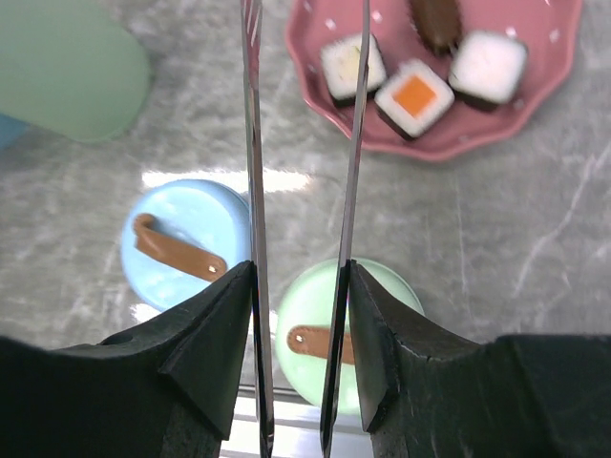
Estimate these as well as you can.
The orange-topped square at (414, 95) is approximately 21 mm in width.
From the viewpoint of this photo, the green lid at (306, 305) is 263 mm away.
The pink plate at (546, 24) sits 255 mm from the camera.
